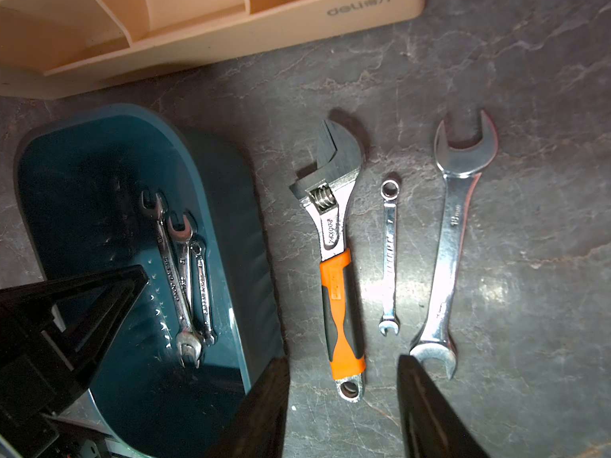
[INFO] end effector line-up move for the adjustable wrench located at x=321, y=191 (centimetres; use signs: + is right and down): -1.4, -2.4
[INFO] sideways offset of the open-end wrench located at x=197, y=244 from fingertips (centimetres; count right as positive): -12.7
[INFO] the open-end wrench located at x=197, y=244 distance along gripper axis (centimetres): 13.8
[INFO] fingertip plane to the adjustable wrench located at x=321, y=191 (centimetres): 10.9
